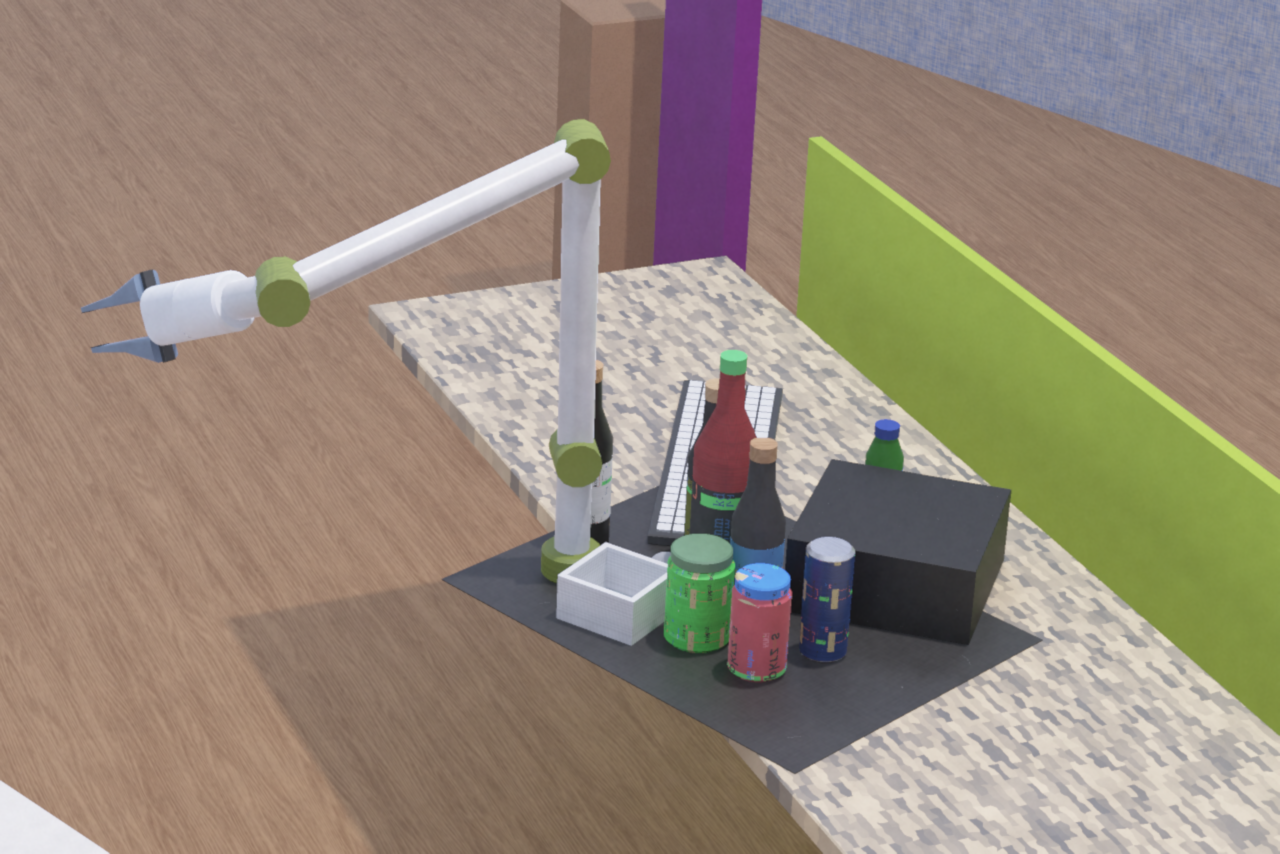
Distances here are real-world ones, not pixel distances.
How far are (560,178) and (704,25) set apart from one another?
138.5 centimetres

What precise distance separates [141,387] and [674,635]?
222.7cm

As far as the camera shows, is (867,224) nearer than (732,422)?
No

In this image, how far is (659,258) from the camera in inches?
191.96

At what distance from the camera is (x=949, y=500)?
11.553 ft

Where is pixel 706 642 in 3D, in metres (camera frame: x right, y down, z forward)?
(0.073, 0.237, 3.361)

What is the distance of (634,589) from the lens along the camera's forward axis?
3.470 metres

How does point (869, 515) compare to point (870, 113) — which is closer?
point (869, 515)

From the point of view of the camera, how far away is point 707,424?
133.76 inches

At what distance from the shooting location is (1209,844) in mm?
3077

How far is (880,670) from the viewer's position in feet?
11.009

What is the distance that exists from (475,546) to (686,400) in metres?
1.067

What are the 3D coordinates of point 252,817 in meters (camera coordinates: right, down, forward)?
(-0.531, 0.535, 4.180)

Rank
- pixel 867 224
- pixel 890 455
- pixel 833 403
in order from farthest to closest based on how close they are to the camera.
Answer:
pixel 867 224 > pixel 833 403 > pixel 890 455

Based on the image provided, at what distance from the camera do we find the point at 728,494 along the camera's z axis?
3.396 meters

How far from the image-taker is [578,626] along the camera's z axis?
341.5cm

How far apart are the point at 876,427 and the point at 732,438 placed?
0.928 ft
